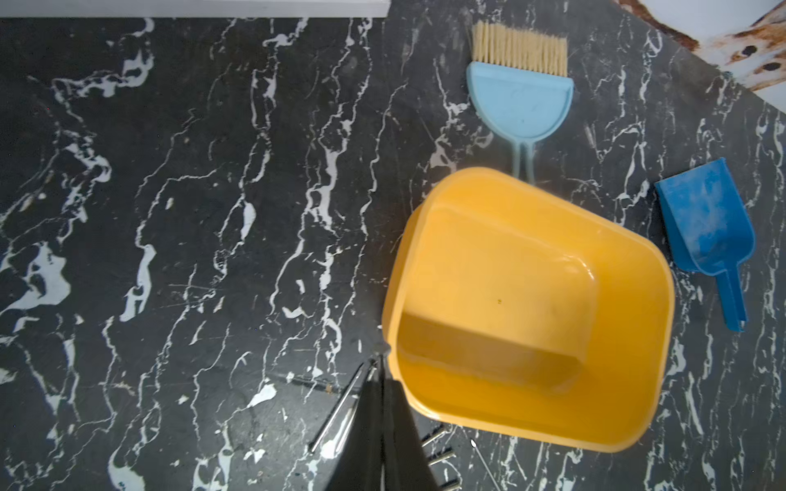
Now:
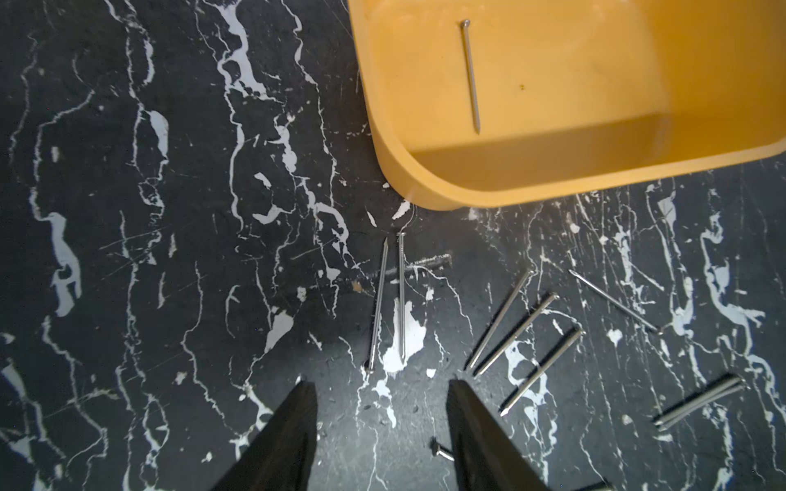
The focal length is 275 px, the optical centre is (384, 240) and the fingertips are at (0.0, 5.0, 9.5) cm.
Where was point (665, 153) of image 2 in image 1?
[565, 392]
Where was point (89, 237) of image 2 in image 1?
[165, 273]
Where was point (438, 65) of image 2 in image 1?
[452, 262]
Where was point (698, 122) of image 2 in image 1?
[592, 384]
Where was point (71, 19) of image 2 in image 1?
[223, 112]
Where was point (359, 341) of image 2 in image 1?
[313, 427]
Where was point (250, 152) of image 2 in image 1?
[301, 262]
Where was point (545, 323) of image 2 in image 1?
[439, 469]
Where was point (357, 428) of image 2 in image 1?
[284, 486]
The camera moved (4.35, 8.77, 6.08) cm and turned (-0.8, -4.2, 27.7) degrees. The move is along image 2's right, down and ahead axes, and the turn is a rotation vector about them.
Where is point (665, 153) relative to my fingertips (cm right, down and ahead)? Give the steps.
In image 1: (565, 392)
Lens distortion: small, but non-square pixels can throw off triangulation
Depth ≈ 19.7 cm
Right of the camera ≈ 20.2 cm
Down from the camera ≈ -5.9 cm
Offset = (right, down, depth) - fingertips = (20.2, -5.9, 19.7) - (0.0, 5.0, 9.5) = (20.2, -10.9, 10.2) cm
Would the fingertips close on that exact spot? no
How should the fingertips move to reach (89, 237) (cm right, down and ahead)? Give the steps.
In image 1: (165, 273)
Lens distortion: small
With the camera's turn undone = (165, 273) rotated by (0.8, 4.2, -27.7) degrees = (233, 356)
Shift in x = 233 - 89 = 144 px
Pixels from centre = 233 - 384 = -151 px
Depth = (focal length * move right - pixels from centre * move ahead) / shift = (275 * 4.35 - (-151) * 6.08) / 144 = (1196.25 - (-918.08)) / 144 = 2114.33 / 144 = 14.7 cm
Right of the camera = (x - centre x) * depth / focal length = (89 - 384) * 14.7 / 275 = -15.8 cm
Down from the camera = (y - centre y) * depth / focal length = (237 - 240) * 14.7 / 275 = -0.2 cm
Offset = (right, down, depth) - fingertips = (-15.8, -0.2, 14.7) - (0.0, 5.0, 9.5) = (-15.8, -5.2, 5.2) cm
Would the fingertips close on that exact spot? no
